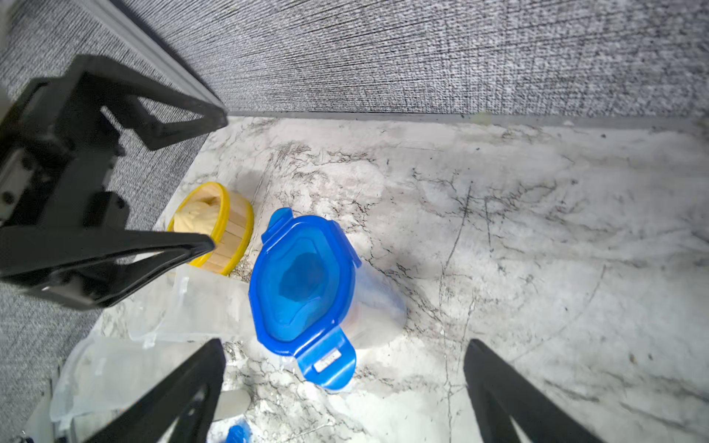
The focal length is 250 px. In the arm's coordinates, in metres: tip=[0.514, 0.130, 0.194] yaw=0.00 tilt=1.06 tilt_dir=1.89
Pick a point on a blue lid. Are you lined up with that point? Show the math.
Blue lid: pixel (301, 288)
Spot straight below the gripper: (440, 362)
Gap right in the image ~ -0.057 m
Gap up in the image ~ 0.039 m
Image right, in the arm's axes = (cos(yaw), sin(yaw)) = (cos(0.00), sin(0.00)) = (1.000, 0.000)
Image up, in the arm's axes = (-sin(yaw), cos(yaw)) = (0.000, 1.000)
Move = gap right * image right + gap up * image up = -0.057 * (1.000, 0.000) + 0.039 * (0.000, 1.000) = (-0.057, 0.039) m
New position = tip + move = (0.514, 0.130) + (-0.057, 0.039) = (0.457, 0.169) m
Length of the move = sqrt((-0.057)**2 + 0.039**2) = 0.069 m
Lined up (within 0.02 m)? 0.069 >= 0.02, so no
